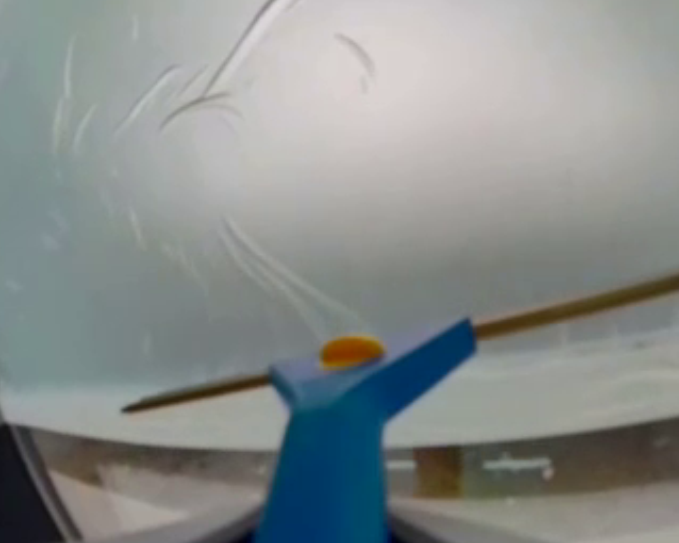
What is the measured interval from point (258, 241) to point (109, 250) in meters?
0.122

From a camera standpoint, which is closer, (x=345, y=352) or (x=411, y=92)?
(x=345, y=352)

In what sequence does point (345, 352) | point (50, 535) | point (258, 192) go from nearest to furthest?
point (345, 352) → point (258, 192) → point (50, 535)

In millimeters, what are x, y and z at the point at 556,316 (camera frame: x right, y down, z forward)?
(96, 16, 127)

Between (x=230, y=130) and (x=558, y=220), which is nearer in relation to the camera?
(x=558, y=220)

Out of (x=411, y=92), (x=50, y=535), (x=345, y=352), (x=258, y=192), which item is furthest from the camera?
(x=50, y=535)

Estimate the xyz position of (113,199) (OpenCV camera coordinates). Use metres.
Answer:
(-0.150, -0.056, 0.191)

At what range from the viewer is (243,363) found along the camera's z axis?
0.171 metres

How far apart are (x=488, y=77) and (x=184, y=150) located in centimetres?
15.7

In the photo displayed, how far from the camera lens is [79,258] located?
0.206 meters

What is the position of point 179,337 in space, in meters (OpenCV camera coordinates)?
(-0.100, 0.038, 0.182)

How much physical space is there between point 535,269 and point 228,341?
0.160 meters

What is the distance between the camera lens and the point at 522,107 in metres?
0.128

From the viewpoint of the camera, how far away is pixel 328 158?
151 mm

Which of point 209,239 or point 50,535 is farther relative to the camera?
point 50,535

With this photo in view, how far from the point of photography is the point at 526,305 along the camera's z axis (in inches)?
5.16

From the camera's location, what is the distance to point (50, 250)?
219mm

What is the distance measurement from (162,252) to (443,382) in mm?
175

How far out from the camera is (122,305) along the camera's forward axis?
196 mm

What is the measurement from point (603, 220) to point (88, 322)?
0.329 m

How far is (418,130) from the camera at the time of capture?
14.0 cm

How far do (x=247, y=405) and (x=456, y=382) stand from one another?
0.118 metres

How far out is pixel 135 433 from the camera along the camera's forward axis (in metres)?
0.203
